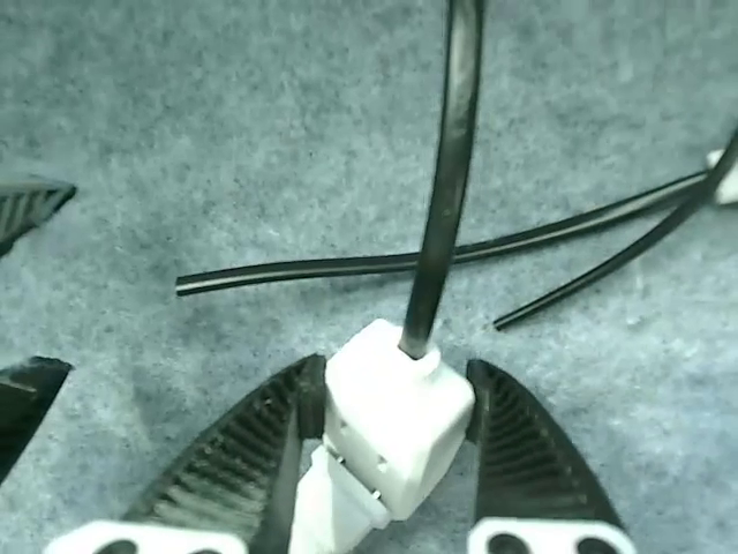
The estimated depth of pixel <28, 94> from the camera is 15.5 centimetres.
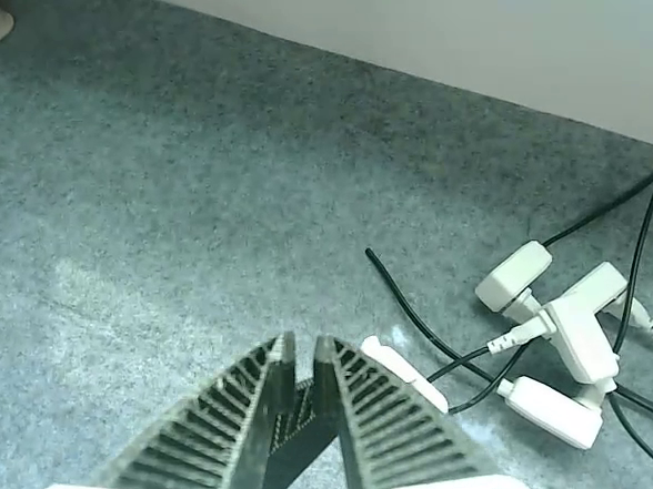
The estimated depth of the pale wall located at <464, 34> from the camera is 37.2 centimetres.
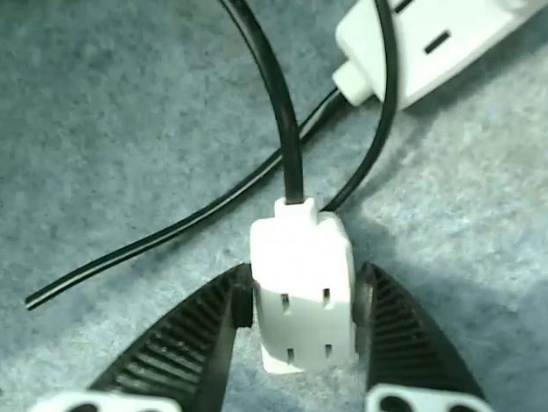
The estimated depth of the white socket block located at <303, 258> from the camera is 11.1 centimetres.
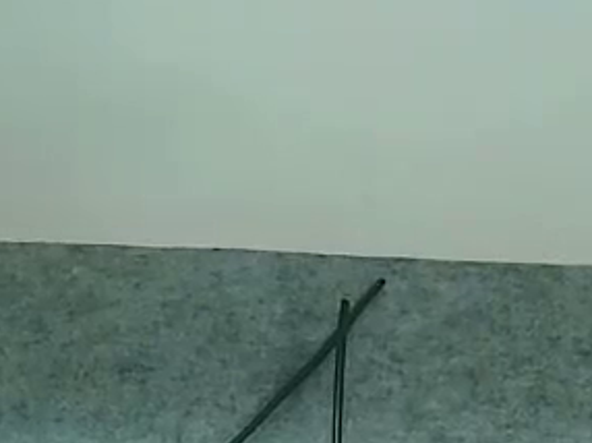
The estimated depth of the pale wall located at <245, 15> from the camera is 34.7 centimetres.
